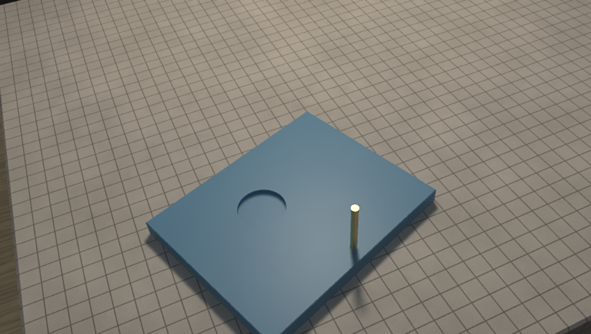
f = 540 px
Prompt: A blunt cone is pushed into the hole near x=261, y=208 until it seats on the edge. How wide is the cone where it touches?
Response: Around 3.6 cm

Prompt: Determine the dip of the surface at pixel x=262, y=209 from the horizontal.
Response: Around 0°

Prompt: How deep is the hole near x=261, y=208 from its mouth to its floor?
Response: Around 0.4 cm

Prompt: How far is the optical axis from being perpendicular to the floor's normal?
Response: Around 46°

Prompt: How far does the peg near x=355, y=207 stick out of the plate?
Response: Around 4.1 cm

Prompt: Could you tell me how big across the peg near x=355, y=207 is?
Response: Around 0.5 cm

